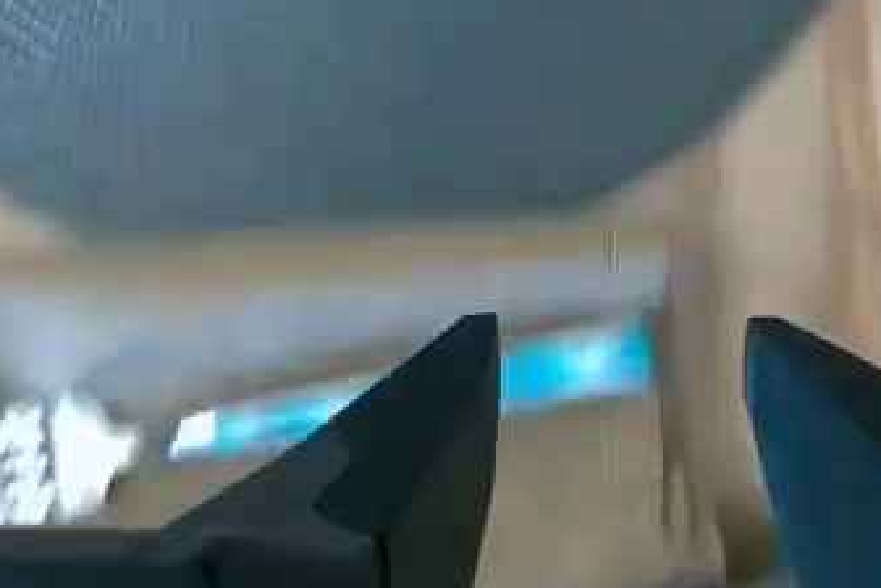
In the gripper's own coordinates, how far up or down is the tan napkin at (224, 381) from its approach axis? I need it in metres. Shift 0.070 metres down.
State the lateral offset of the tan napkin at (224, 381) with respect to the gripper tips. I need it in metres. Close to 0.100 metres to the left.
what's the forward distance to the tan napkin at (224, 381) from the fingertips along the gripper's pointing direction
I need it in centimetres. Roughly 10.8 centimetres.
